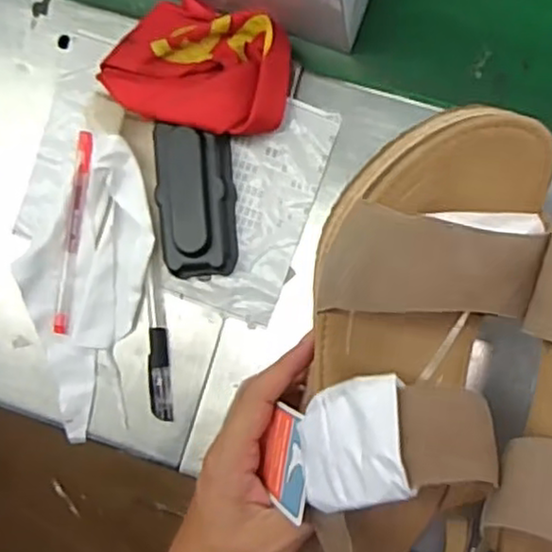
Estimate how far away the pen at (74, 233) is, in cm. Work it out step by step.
Edges: (87, 130), (58, 335)
Actual size across the line of sight ≈ 14.7 cm
Apparent size = √((87 − 58)² + (335 − 130)²) = 207 px
Focal length ≈ 680 px
Depth = focal length × actual size ÷ apparent size = 680 × 14.7 ÷ 207 = 48.3 cm
